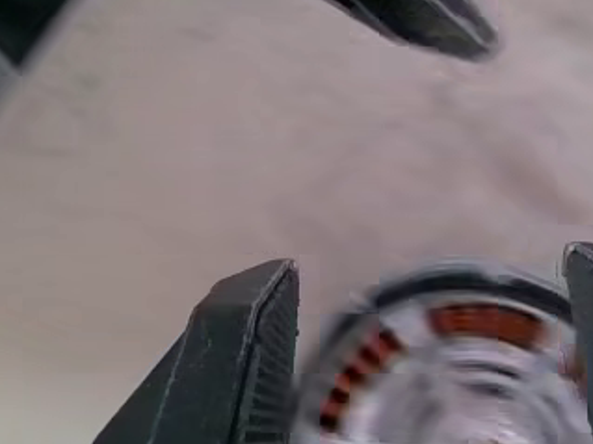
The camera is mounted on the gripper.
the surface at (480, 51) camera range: 0.115 m.
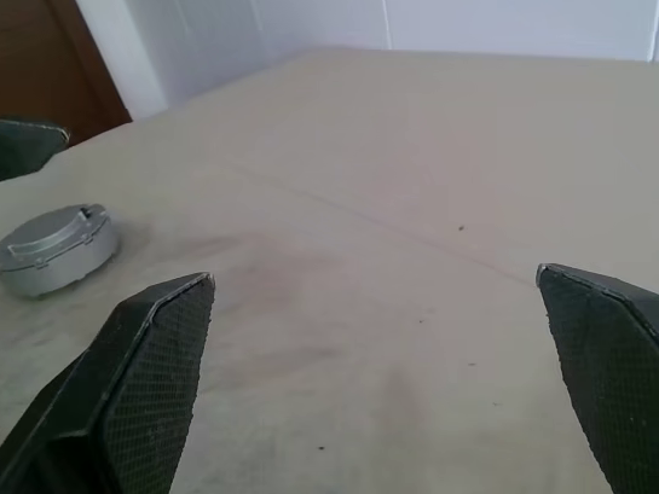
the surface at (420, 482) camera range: 0.181 m.
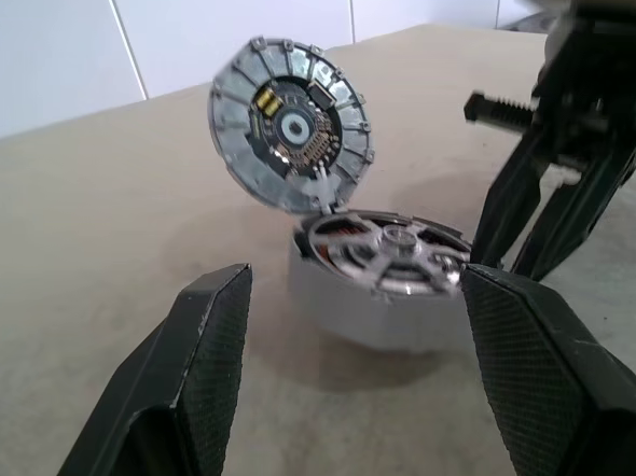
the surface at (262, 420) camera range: 0.168 m.
